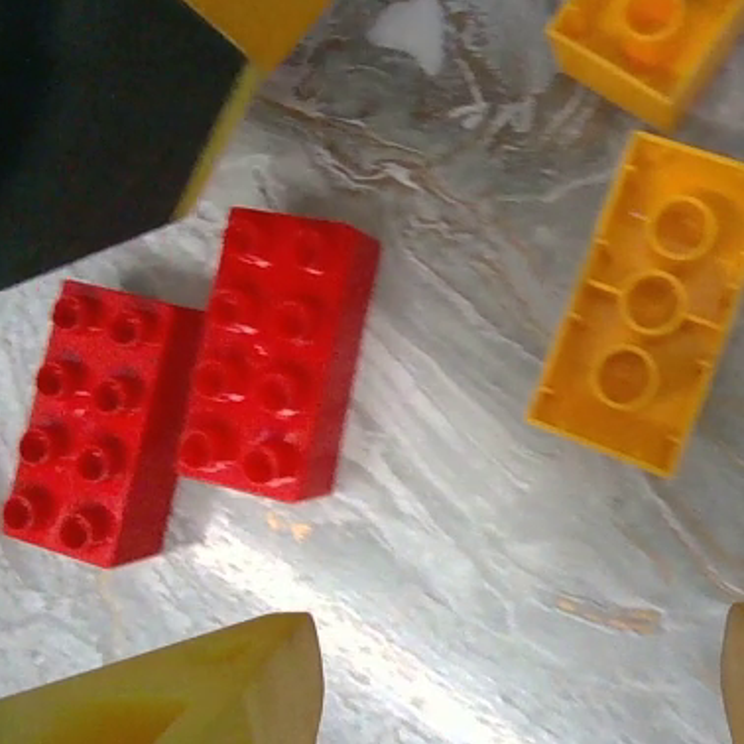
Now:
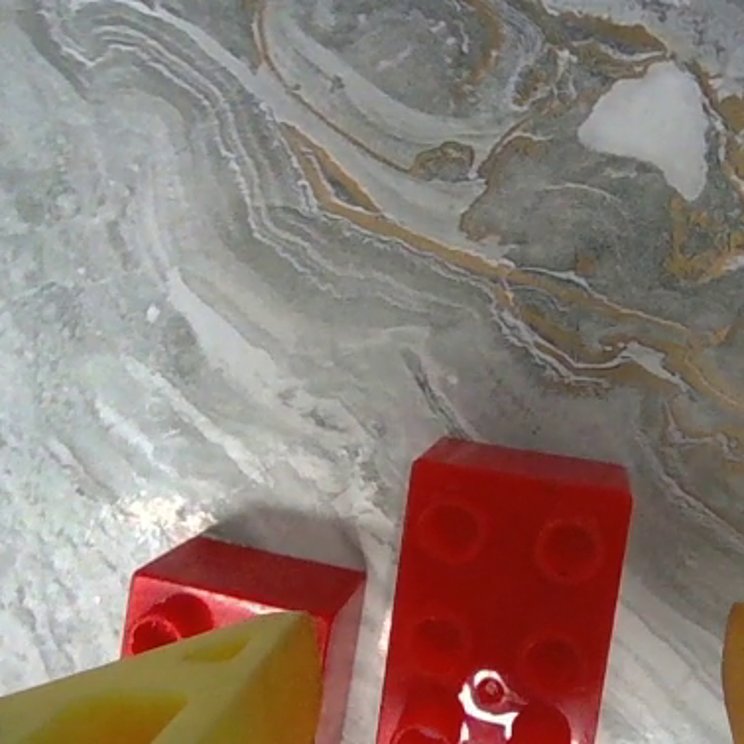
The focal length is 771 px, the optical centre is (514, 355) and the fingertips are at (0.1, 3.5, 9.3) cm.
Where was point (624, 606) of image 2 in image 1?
[372, 334]
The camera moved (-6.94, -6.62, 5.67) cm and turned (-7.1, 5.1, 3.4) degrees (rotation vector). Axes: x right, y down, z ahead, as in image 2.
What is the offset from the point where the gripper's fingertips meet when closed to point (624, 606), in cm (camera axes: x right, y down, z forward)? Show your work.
Same point in image 1: (372, 334)
Lens distortion: small
With the camera's turn undone = (372, 334) rotated by (7.1, -5.1, -3.4) degrees = (294, 247)
Shift in y = 247 − 606 = -359 px
Pixels from centre = 247 − 355 = -108 px
Depth = (focal length × move down − pixels from centre × move ahead) ÷ shift = (771 × (-6.62) − (-108) × 5.67) ÷ (-359) = (-5104.02 − (-612.36)) ÷ (-359) = -4491.66 ÷ (-359) = 12.5 cm
Right of the camera = (x − centre x) × depth ÷ focal length = (624 − 514) × 12.5 ÷ 771 = 1.8 cm
Down from the camera = (y − centre y) × depth ÷ focal length = (606 − 355) × 12.5 ÷ 771 = 4.1 cm
Offset = (right, down, depth) − fingertips = (1.8, 4.1, 12.5) − (0.1, 3.5, 9.3) = (1.7, 0.6, 3.2) cm
Would closing now pinch that exact spot? no
